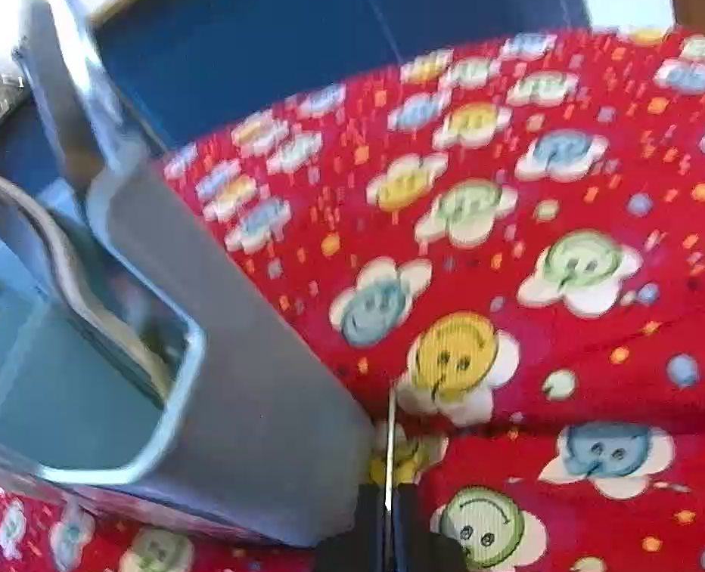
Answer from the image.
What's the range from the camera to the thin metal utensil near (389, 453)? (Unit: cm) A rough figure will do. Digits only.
14

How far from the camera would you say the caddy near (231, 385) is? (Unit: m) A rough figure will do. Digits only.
0.10

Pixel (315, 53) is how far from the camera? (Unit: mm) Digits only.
770

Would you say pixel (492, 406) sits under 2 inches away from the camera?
No

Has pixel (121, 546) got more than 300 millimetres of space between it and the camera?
No

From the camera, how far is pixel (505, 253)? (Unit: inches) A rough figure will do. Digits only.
6

